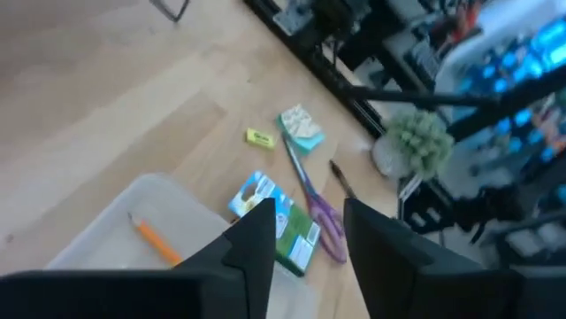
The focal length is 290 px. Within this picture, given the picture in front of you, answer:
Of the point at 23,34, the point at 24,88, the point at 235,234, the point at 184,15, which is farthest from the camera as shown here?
the point at 184,15

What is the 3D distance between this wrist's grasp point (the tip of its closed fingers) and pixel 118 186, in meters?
0.225

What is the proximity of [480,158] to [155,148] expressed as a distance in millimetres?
5029

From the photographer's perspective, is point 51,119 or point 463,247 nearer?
point 51,119

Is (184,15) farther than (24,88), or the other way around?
(184,15)

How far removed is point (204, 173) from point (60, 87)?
160mm

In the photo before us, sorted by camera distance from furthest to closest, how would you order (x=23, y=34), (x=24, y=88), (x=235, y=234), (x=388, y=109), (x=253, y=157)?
(x=388, y=109) > (x=253, y=157) > (x=23, y=34) > (x=24, y=88) > (x=235, y=234)

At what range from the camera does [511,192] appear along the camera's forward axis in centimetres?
68.0

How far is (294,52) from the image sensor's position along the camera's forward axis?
24.03 inches

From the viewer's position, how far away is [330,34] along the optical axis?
1.913 ft

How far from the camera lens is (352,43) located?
959 millimetres

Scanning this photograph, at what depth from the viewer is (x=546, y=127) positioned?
3.916 meters

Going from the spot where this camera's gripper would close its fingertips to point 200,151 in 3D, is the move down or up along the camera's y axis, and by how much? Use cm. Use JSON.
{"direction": "up", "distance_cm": 3.2}

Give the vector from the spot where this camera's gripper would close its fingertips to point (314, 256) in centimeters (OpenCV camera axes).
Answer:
(2.8, 10.5, 26.8)

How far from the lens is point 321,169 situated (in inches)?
18.81

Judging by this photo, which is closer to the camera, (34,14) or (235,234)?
(235,234)

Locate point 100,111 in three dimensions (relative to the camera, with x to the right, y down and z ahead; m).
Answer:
(-0.185, -0.051, 0.285)

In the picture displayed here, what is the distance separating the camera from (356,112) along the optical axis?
0.651m

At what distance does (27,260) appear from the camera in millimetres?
201

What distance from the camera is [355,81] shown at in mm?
750

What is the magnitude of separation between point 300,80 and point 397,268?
542 mm

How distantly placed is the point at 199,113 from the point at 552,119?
520.9 cm

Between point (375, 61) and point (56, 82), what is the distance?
3.147 ft

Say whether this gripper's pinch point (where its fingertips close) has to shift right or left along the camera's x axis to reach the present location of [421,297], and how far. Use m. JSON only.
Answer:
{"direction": "right", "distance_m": 0.017}

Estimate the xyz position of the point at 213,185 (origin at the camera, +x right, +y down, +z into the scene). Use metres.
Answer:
(-0.082, 0.027, 0.330)

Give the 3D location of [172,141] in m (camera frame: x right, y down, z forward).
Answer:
(-0.127, -0.024, 0.322)

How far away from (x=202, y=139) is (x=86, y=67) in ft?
0.456
